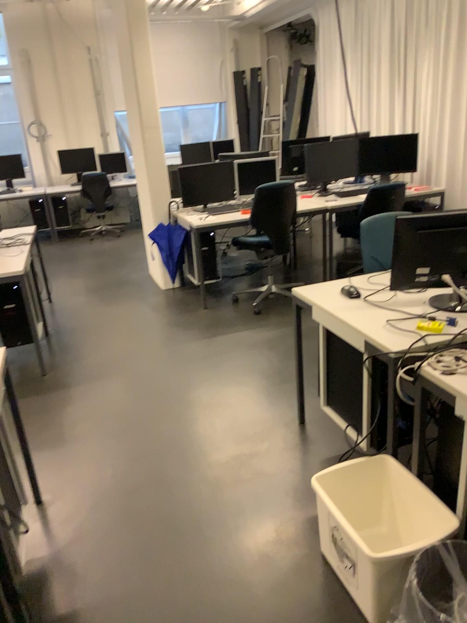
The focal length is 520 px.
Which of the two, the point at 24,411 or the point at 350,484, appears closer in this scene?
the point at 350,484

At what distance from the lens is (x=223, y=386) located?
3076 millimetres

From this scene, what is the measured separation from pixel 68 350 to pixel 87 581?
2156 millimetres

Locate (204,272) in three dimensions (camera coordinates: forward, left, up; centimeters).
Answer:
(453, 25, 28)

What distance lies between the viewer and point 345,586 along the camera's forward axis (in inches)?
65.1

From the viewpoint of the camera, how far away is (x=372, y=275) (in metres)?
2.52

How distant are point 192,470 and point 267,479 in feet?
1.16

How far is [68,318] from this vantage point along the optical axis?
4.36 m

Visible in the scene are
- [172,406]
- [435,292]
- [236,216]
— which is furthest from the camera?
[236,216]

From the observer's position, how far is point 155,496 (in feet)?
7.27

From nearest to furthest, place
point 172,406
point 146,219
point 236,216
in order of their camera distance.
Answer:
point 172,406
point 236,216
point 146,219

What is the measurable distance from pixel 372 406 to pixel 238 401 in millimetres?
1020

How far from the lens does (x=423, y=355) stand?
1719mm

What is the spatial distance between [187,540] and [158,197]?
3567 mm

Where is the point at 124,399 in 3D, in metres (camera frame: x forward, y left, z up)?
(3.03, 0.64, -0.56)

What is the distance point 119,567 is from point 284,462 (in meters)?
0.85

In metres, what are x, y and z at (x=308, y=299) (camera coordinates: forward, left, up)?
(2.25, -0.33, 0.02)

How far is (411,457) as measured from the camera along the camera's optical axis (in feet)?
6.72

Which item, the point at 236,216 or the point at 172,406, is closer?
the point at 172,406

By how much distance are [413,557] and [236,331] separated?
2.45 m

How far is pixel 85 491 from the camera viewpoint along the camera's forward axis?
7.49 ft

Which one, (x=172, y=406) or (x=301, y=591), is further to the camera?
(x=172, y=406)

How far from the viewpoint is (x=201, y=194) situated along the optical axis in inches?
189
